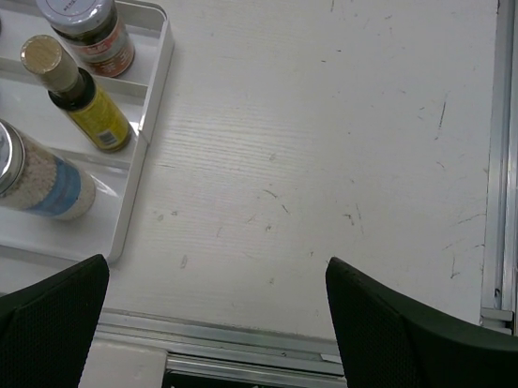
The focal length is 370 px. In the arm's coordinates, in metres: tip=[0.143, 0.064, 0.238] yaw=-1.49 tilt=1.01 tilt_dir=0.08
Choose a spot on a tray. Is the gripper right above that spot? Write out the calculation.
Tray: pixel (25, 106)
Spot straight below the gripper: (226, 268)
Offset right in the image ≈ -0.217 m
Offset up in the image ≈ 0.171 m
Image right, in the arm's axes = (cos(yaw), sin(yaw)) = (cos(-1.49), sin(-1.49)) = (0.081, -0.997)
Image up, in the arm's axes = (-sin(yaw), cos(yaw)) = (0.997, 0.081)
Move = offset right · image right + offset up · image up = -0.217 · (0.081, -0.997) + 0.171 · (0.997, 0.081) = (0.153, 0.230) m
Target = tip + move = (0.143, 0.064) + (0.153, 0.230) = (0.296, 0.294) m
Distance to move = √(0.153² + 0.230²) = 0.276 m
Lined up (within 0.02 m)? 0.276 ≥ 0.02, so no
